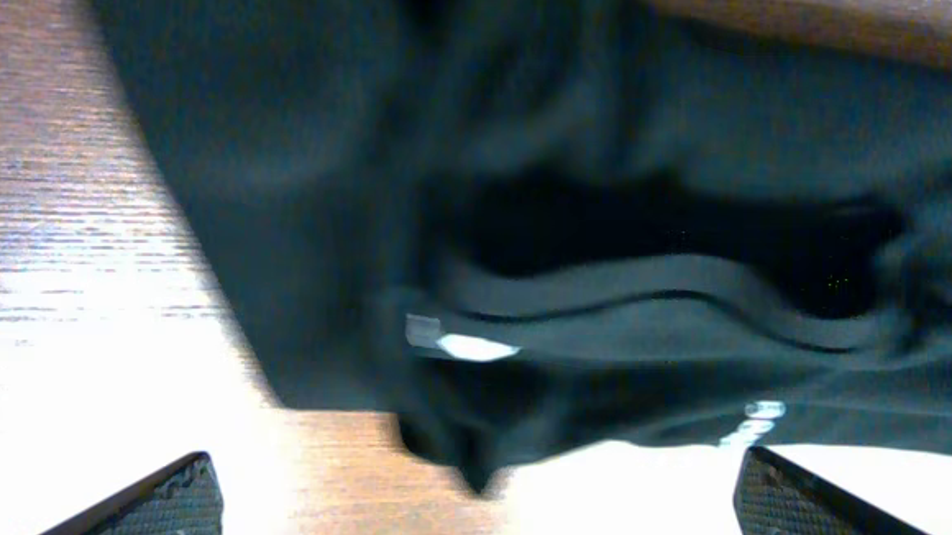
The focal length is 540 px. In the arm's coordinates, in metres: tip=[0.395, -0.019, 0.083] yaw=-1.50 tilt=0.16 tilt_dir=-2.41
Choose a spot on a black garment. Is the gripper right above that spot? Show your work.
Black garment: pixel (662, 199)
Spot straight below the gripper: (452, 238)
Offset right in the image ≈ 0.069 m
Offset up in the image ≈ 0.011 m
Image right, in the arm's axes = (cos(yaw), sin(yaw)) = (cos(-1.50), sin(-1.50)) = (0.071, -0.997)
Image up, in the arm's axes = (-sin(yaw), cos(yaw)) = (0.997, 0.071)
Move = offset right * image right + offset up * image up = 0.069 * (0.071, -0.997) + 0.011 * (0.997, 0.071) = (0.016, -0.068) m
Goal = tip + move = (0.395, -0.019) + (0.016, -0.068) = (0.411, -0.087) m
Length of the move = sqrt(0.016^2 + (-0.068)^2) = 0.070 m
Lined up (within 0.02 m)? 0.070 >= 0.02, so no
